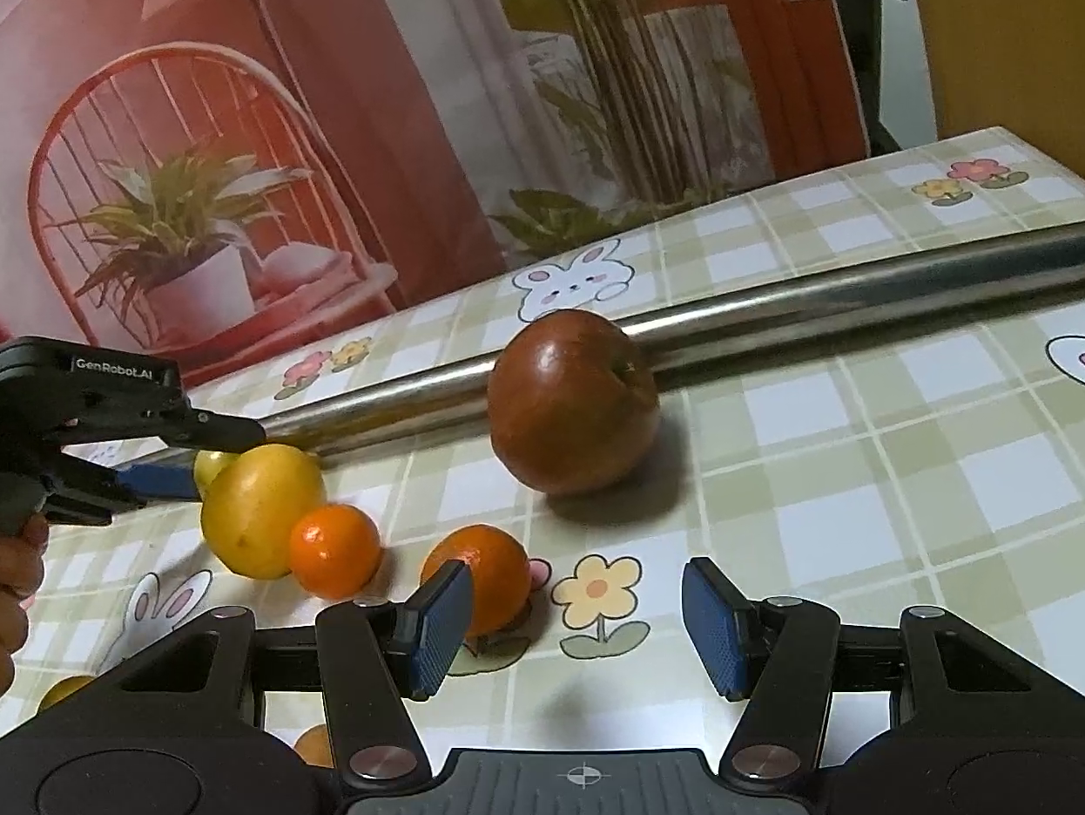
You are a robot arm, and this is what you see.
Does hugging the left side of the frame give more or less clearance from the lemon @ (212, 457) than hugging the right side?
Less.
If an outpainting tool extended the scene outward past the lemon, away from the small orange @ (497, 563), which border would grow, right or left?
Left.
